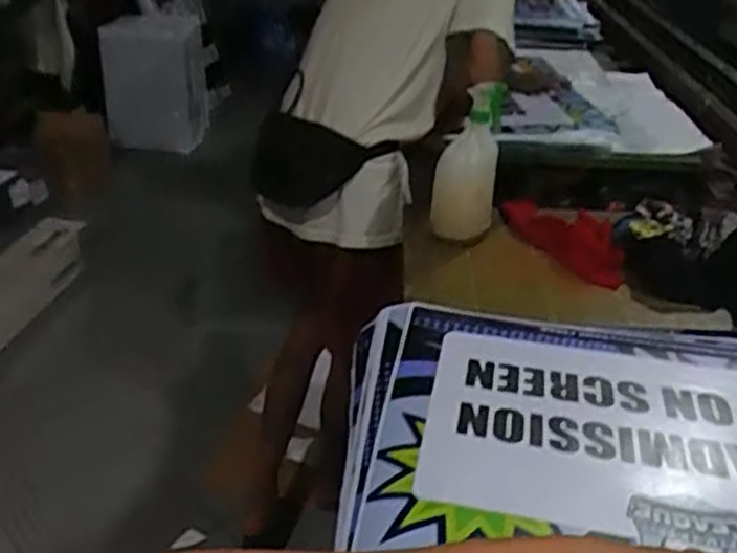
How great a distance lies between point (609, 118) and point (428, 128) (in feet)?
2.052

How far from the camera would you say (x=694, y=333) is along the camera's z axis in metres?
1.010

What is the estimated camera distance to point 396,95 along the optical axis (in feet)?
4.390

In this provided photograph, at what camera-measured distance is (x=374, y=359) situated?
0.962 metres

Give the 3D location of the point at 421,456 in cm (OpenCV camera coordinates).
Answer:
(5.3, 18.0, 78.0)

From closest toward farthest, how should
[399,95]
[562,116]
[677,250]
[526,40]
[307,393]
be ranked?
[677,250] < [399,95] < [562,116] < [307,393] < [526,40]

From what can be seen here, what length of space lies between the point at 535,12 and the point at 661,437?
6.094 ft

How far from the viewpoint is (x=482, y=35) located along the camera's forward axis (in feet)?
4.244

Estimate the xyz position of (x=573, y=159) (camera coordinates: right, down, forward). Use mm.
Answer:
(414, -237, 1587)

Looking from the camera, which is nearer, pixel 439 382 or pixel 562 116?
pixel 439 382

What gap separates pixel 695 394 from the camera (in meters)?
0.879

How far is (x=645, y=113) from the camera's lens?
1.817m

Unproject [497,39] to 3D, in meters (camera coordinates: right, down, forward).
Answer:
(0.220, -0.404, 1.329)

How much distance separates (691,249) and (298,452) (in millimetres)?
1281

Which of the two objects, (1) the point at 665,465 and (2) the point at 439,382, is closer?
(1) the point at 665,465

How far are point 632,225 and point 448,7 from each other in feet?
1.584

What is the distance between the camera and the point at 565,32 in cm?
235.9

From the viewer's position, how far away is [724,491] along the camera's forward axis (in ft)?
2.493

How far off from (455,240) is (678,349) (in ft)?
1.332

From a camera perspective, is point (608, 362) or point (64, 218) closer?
point (608, 362)

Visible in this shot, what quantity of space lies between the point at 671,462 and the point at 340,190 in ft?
2.541

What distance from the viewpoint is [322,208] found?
1.395m

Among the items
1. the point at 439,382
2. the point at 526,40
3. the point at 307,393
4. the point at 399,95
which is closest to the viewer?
the point at 439,382
